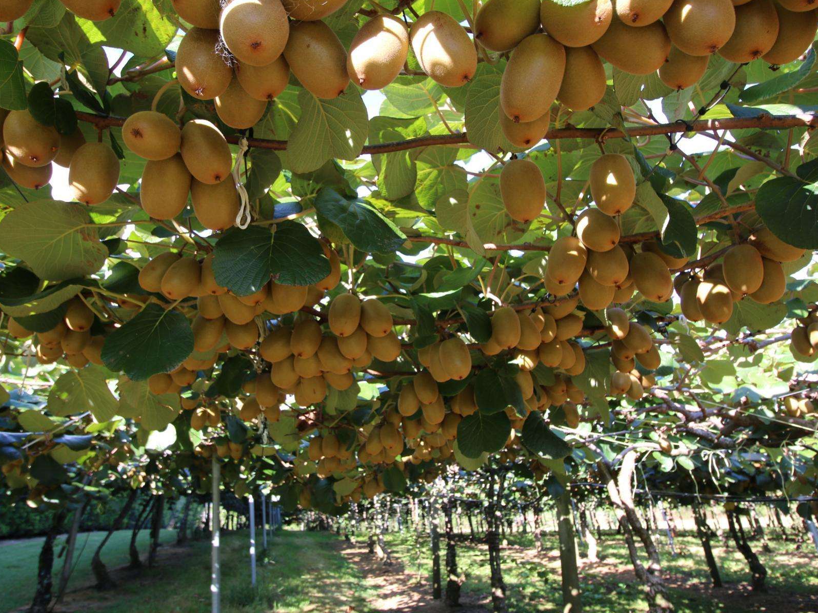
How long is the golden kiwifruit at pixel 532,78 in actual size?
Answer:
67 mm
How long is the green leaf at pixel 267,257 in actual size?
Answer:
122 mm
distance the green leaf at pixel 267,257 and the golden kiwifruit at pixel 532,78
Answer:
354 mm
